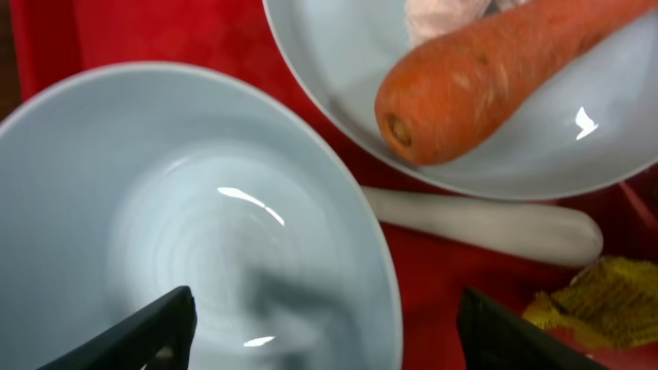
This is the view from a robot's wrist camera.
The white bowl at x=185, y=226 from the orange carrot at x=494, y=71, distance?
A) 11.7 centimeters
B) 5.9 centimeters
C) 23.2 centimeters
A)
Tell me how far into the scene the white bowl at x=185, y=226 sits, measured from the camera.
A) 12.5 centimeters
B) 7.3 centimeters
A)
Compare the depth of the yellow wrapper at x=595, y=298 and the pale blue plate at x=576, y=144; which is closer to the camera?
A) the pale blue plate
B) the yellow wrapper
B)
